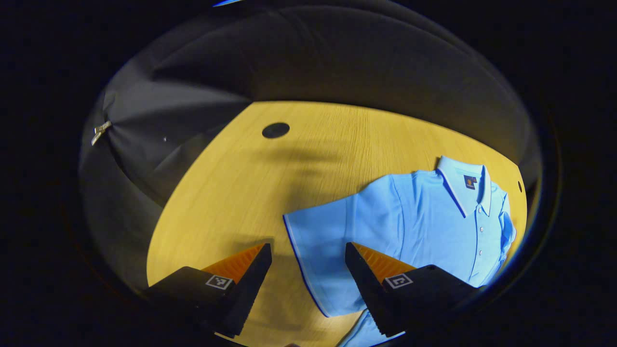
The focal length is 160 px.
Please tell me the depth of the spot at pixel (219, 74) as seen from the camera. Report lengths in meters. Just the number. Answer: 0.223
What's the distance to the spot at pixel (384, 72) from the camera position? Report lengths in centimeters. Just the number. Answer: 18.5
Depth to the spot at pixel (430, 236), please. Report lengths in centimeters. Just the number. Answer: 12.7
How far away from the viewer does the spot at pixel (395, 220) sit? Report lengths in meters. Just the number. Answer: 0.148
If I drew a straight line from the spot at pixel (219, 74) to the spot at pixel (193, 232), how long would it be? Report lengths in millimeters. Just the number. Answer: 351
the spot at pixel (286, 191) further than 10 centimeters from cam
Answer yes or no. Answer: yes
